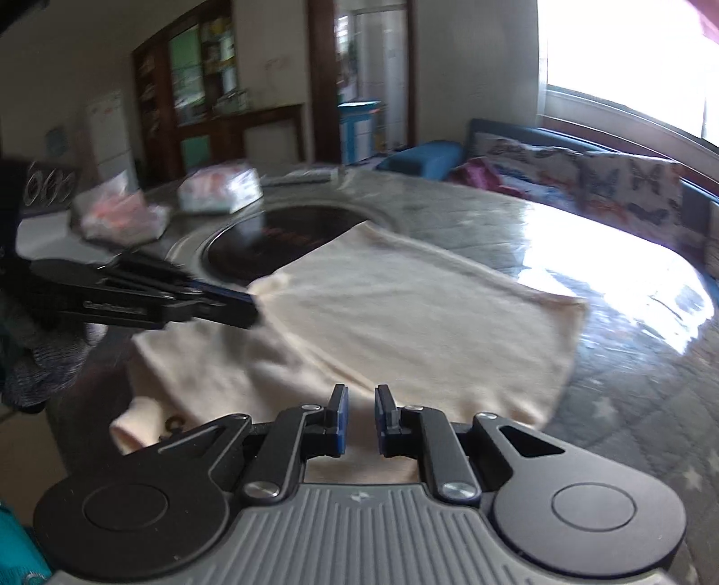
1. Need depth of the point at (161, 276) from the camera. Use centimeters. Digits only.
19.4
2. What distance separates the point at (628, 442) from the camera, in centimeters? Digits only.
16.1
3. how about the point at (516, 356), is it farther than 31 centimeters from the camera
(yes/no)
no
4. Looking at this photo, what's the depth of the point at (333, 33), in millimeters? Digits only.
1847
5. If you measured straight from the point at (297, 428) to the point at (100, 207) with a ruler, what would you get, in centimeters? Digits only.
61.1
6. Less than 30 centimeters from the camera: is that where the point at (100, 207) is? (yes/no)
no
